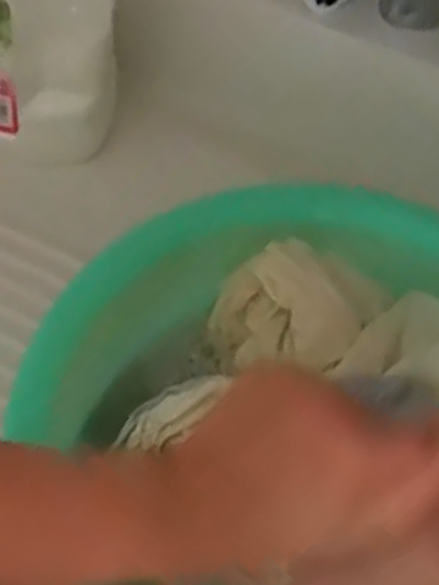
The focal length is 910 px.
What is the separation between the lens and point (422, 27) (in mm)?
672

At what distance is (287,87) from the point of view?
662mm

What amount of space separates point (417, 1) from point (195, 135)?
18.0cm

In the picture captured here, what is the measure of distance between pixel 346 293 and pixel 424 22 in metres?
0.22

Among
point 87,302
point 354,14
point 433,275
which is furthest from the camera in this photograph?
point 354,14

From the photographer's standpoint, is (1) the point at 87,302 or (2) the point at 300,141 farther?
(2) the point at 300,141

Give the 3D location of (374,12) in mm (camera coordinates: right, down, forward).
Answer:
(109, -197, 666)

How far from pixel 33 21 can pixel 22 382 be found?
9.21 inches

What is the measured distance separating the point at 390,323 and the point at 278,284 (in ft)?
0.25

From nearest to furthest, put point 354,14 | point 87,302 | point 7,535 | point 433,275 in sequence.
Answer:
point 7,535 → point 87,302 → point 433,275 → point 354,14

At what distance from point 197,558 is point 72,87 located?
0.38m

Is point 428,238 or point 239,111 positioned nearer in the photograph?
point 428,238

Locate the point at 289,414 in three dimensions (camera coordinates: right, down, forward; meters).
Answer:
(0.028, 0.049, 0.366)

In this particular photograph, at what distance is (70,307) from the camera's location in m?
0.52

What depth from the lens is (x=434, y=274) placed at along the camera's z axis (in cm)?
57.6

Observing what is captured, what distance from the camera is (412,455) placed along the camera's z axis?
0.37m

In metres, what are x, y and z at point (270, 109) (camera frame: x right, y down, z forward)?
(0.036, -0.131, 0.667)

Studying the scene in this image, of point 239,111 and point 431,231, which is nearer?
point 431,231

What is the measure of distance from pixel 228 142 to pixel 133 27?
0.12 metres

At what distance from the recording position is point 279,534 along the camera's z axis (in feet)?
1.20

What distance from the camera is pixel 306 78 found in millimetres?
660

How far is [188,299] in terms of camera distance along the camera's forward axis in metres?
0.57

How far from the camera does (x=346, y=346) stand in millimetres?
564
